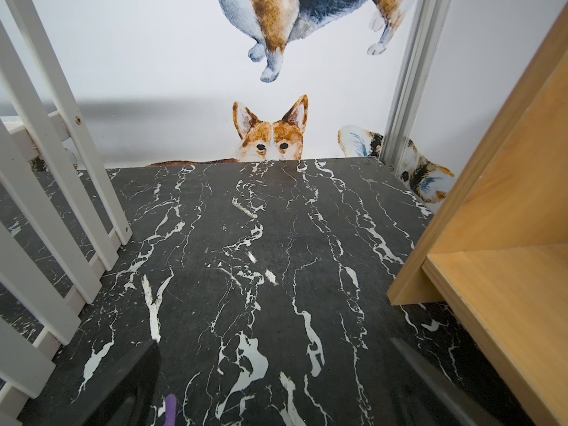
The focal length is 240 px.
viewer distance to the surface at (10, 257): 15 centimetres.
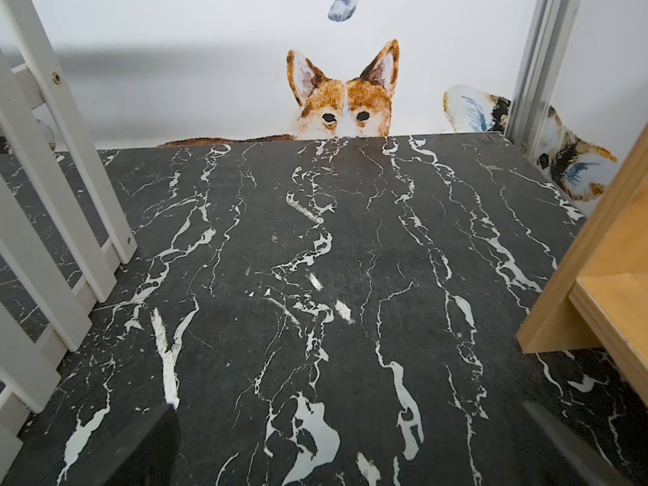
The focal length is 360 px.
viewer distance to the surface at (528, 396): 20 centimetres.
